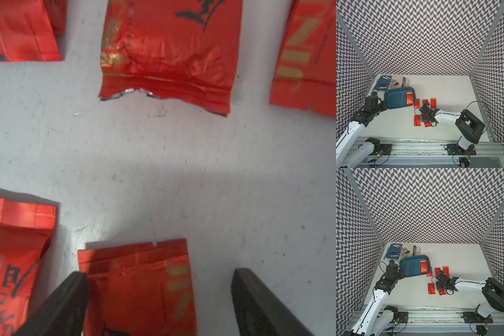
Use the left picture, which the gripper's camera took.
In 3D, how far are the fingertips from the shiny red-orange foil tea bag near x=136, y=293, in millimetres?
8 millimetres
